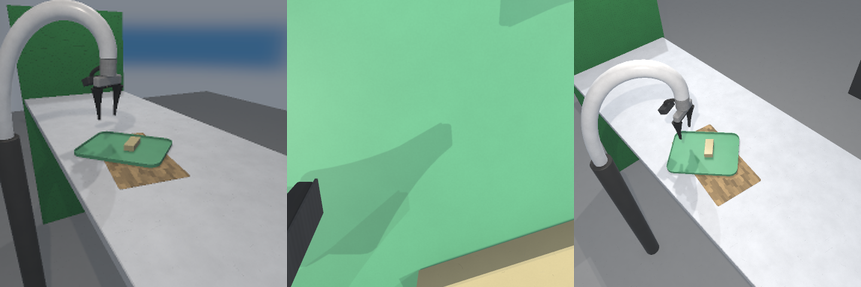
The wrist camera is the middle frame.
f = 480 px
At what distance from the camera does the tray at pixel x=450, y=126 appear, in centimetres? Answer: 20.6 cm
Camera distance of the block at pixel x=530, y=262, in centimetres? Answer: 20.6 cm
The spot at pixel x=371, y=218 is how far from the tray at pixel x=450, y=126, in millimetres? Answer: 59 mm
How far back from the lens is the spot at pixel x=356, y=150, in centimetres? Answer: 21.4 cm
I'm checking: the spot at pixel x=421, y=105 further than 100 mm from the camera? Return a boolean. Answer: true
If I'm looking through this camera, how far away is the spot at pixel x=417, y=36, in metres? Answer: 0.193 m
